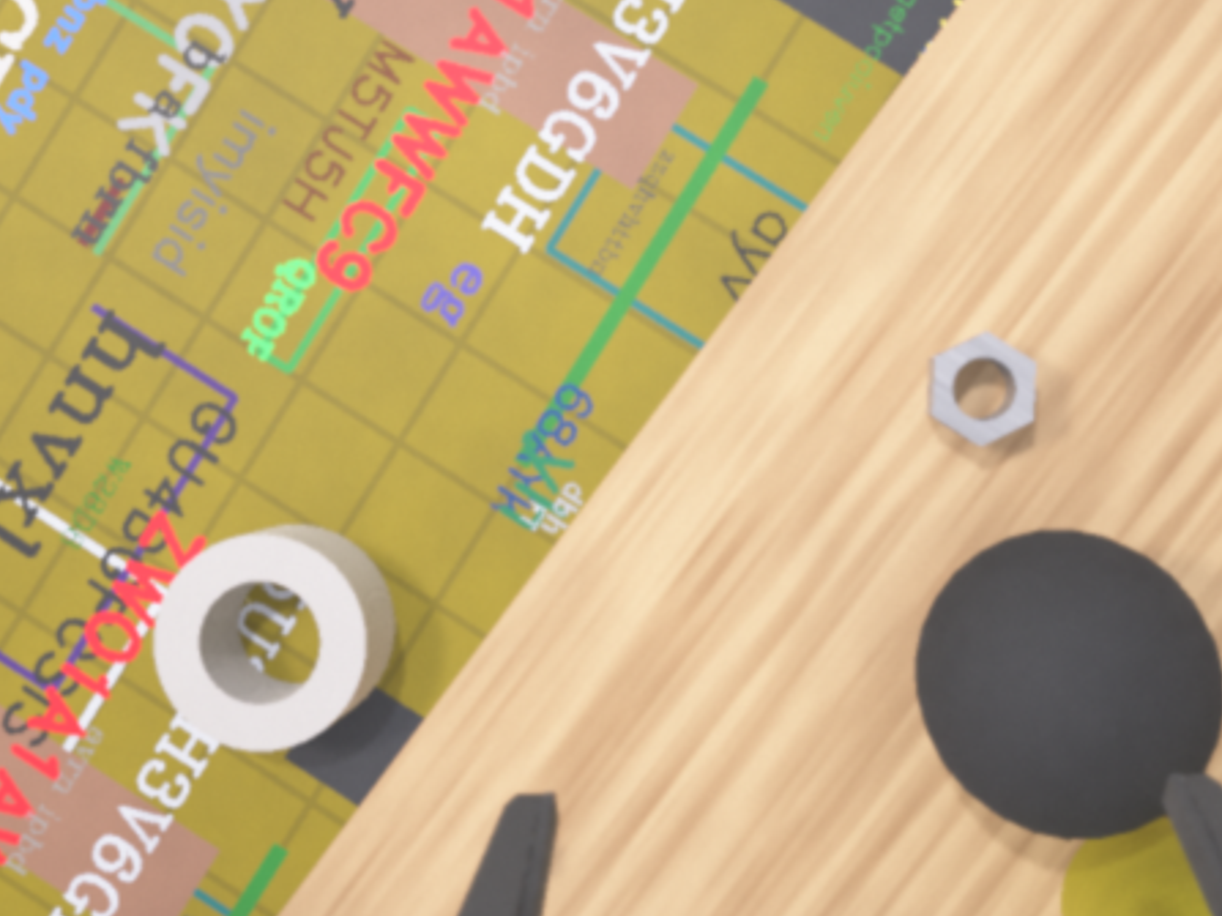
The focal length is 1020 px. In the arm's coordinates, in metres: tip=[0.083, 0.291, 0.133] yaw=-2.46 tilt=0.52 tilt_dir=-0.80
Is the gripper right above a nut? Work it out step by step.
Nut: pixel (1012, 378)
Going straight down, the gripper lands at: (825, 566)
Error right in the image ≈ 0.049 m
Error up in the image ≈ 0.049 m
Image right, in the arm's axes = (cos(yaw), sin(yaw)) = (cos(-2.46), sin(-2.46)) = (-0.777, -0.630)
Image up, in the arm's axes = (-sin(yaw), cos(yaw)) = (0.630, -0.777)
Move = error right × image right + error up × image up = 0.049 × (-0.777, -0.630) + 0.049 × (0.630, -0.777) = (-0.007, -0.069) m
Goal = tip + move = (0.083, 0.291) + (-0.007, -0.069) = (0.076, 0.222) m
Length of the move = √((-0.007)² + (-0.069)²) = 0.069 m
Lined up (within 0.02 m)? 0.069 ≥ 0.02, so no
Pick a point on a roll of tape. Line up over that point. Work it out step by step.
Roll of tape: pixel (220, 657)
Going straight down, the gripper lands at: (825, 566)
Error right in the image ≈ -0.161 m
Error up in the image ≈ -0.020 m
Image right, in the arm's axes = (cos(yaw), sin(yaw)) = (cos(-2.46), sin(-2.46)) = (-0.777, -0.630)
Image up, in the arm's axes = (-sin(yaw), cos(yaw)) = (0.630, -0.777)
Move = error right × image right + error up × image up = -0.161 × (-0.777, -0.630) + (-0.020) × (0.630, -0.777) = (0.112, 0.117) m
Goal = tip + move = (0.083, 0.291) + (0.112, 0.117) = (0.195, 0.408) m
Length of the move = √(0.112² + 0.117²) = 0.162 m
Already lined up (within 0.02 m)? 0.162 ≥ 0.02, so no
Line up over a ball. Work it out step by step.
Ball: pixel (1070, 682)
Going straight down, the gripper lands at: (825, 566)
Error right in the image ≈ 0.047 m
Error up in the image ≈ -0.012 m
Image right, in the arm's axes = (cos(yaw), sin(yaw)) = (cos(-2.46), sin(-2.46)) = (-0.777, -0.630)
Image up, in the arm's axes = (-sin(yaw), cos(yaw)) = (0.630, -0.777)
Move = error right × image right + error up × image up = 0.047 × (-0.777, -0.630) + (-0.012) × (0.630, -0.777) = (-0.044, -0.020) m
Goal = tip + move = (0.083, 0.291) + (-0.044, -0.020) = (0.039, 0.271) m
Length of the move = √((-0.044)² + (-0.020)²) = 0.048 m
Already lined up (within 0.02 m)? 0.048 ≥ 0.02, so no
